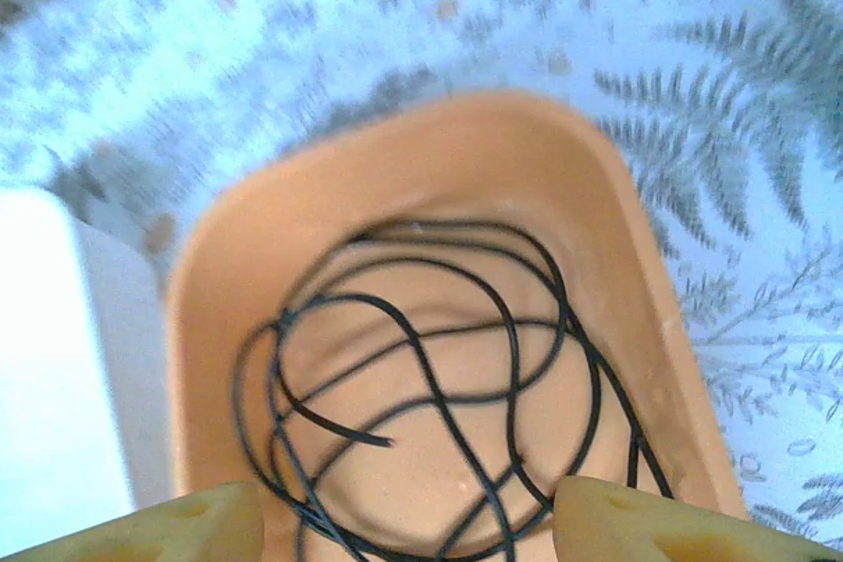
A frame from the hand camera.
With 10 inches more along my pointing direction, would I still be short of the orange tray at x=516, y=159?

No.

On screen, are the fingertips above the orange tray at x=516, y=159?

No.

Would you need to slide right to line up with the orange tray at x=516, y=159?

Yes.

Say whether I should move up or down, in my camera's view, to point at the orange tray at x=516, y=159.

Up.

